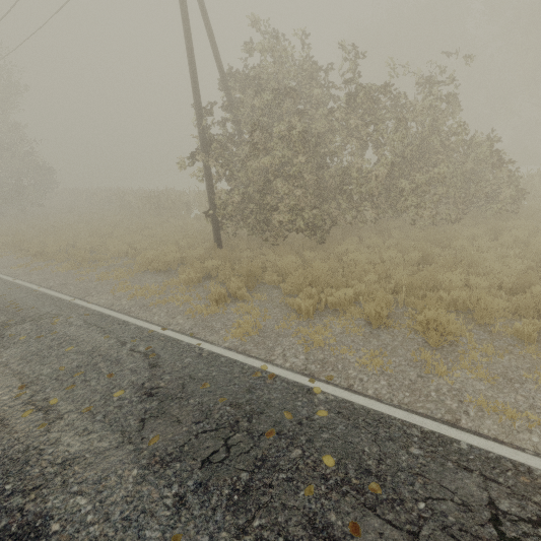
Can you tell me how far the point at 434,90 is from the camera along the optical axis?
10.4 metres

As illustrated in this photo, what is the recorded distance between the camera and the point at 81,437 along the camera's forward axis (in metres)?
4.53

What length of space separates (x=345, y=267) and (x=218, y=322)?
4.12 meters

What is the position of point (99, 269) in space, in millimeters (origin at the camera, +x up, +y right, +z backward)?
(47, -6437, -12807)

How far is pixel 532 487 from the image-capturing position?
3.10 metres

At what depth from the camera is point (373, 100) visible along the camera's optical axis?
972 centimetres

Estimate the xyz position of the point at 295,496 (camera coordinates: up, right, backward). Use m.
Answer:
(-2.34, 0.27, -3.35)

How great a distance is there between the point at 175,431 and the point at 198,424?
12.0 inches

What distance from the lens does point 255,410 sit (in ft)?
15.1

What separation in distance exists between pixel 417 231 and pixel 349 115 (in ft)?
14.5

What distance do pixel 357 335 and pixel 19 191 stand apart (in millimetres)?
31859

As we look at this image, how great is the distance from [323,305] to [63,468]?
17.1 ft

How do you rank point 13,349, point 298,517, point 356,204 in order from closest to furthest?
point 298,517 → point 13,349 → point 356,204

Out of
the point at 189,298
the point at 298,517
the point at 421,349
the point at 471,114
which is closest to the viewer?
the point at 298,517

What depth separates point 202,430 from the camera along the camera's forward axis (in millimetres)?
4365

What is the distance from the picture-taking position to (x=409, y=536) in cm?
286

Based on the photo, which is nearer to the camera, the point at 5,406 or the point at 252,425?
the point at 252,425

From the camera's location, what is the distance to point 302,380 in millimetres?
5119

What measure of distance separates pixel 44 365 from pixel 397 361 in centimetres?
649

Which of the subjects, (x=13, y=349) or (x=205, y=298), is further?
(x=205, y=298)

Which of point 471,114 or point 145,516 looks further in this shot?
point 471,114

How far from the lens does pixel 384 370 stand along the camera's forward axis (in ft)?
17.3

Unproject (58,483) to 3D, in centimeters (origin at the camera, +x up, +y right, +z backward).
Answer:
(-246, -243, -391)
